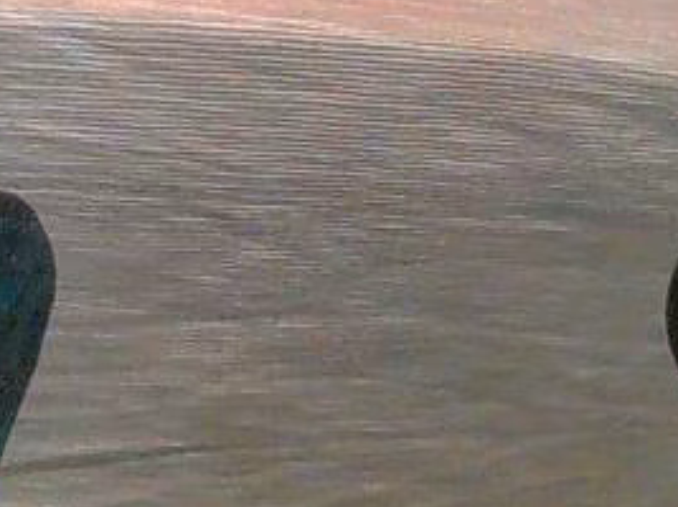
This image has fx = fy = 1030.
Measure how far the point at (232, 505) and the point at (559, 158) are from each other. [millimeters] Leave out the unit.
Answer: 139
When you look at this picture and think about how far things are from the camera, which would you say is nearer, the point at (232, 505) or the point at (206, 214)?
Answer: point at (206, 214)
the depth at the point at (161, 493) (millimeters)? Leave out the unit.
Answer: 292
The point at (161, 493) and the point at (156, 13): distance (millimeters)? Leave out the unit.
Answer: 146
Distance from the point at (206, 214) to the point at (118, 406) (millimeters)? Leave out the unit.
Answer: 65
Camera-to-point at (590, 29) range (millimeters)? Leave out the unit.
Answer: 246
Please report the distance between the lens and the point at (156, 13). [millimeters] Leave out the unit.
Answer: 205
Is the point at (118, 406) at less than 500 mm from the camera?
Answer: yes
